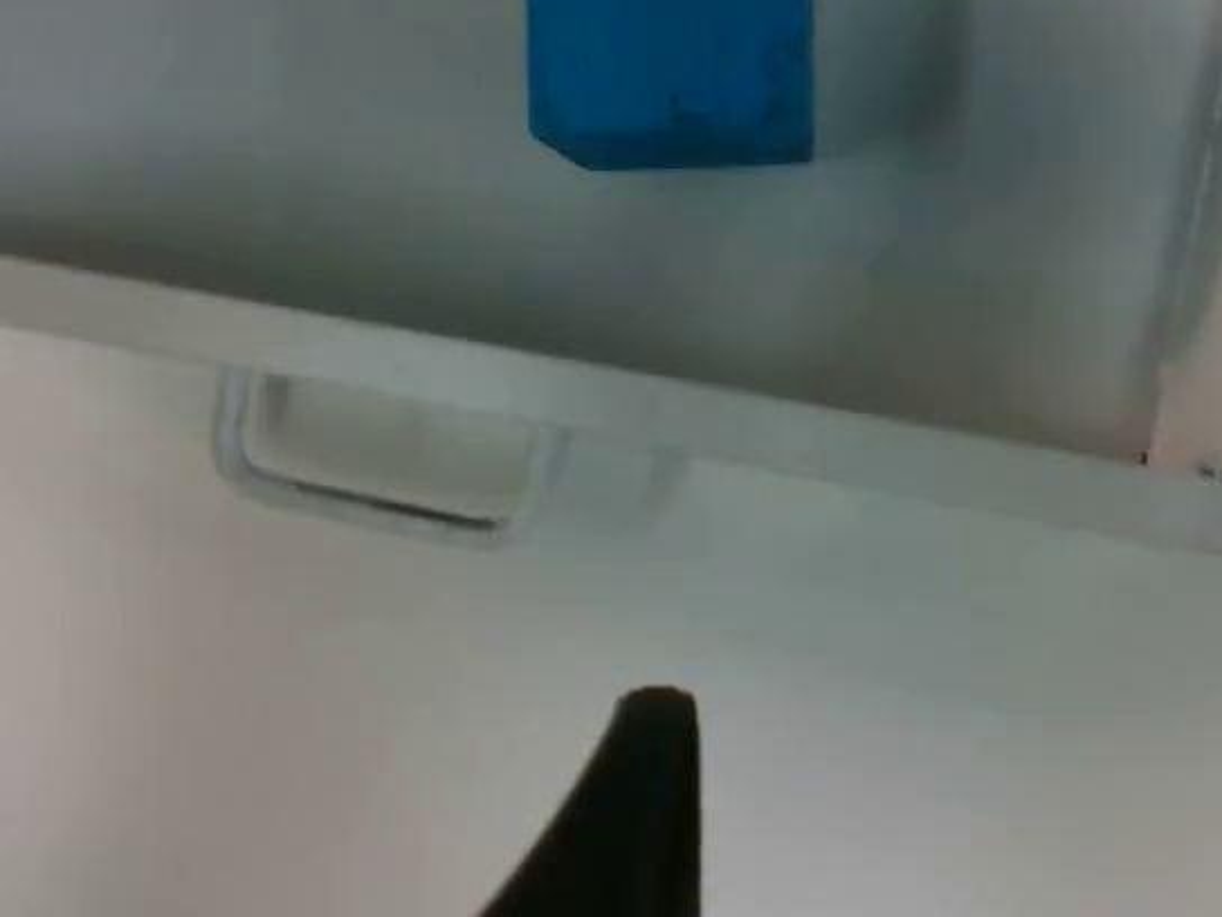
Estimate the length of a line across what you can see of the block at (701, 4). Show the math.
Physical size ≈ 5.0 cm
Opposite edges: (526, 4), (812, 4)
Size in the image = 812 - 526 = 286 px
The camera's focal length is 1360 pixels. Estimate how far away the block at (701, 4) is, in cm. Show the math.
Distance from the camera = focal length · physical size / size in the image = 1360 · 5.0 / 286 = 23.8 cm
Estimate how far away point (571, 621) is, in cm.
29.0
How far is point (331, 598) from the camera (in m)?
0.295
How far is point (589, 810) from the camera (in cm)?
9.3
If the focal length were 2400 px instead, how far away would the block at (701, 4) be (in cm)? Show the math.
Distance from the camera = focal length · physical size / size in the image = 2400 · 5.0 / 286 = 42.0 cm
